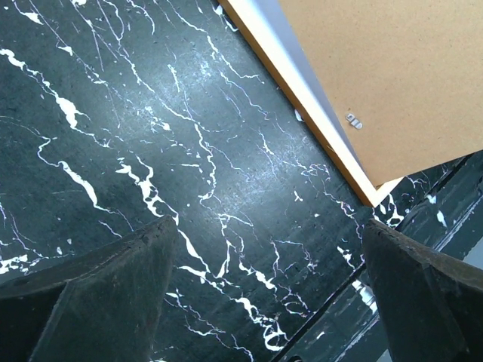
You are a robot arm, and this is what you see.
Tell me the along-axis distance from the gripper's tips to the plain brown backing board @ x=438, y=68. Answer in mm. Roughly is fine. Roughly 208 mm.
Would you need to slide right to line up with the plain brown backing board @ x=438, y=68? Yes.
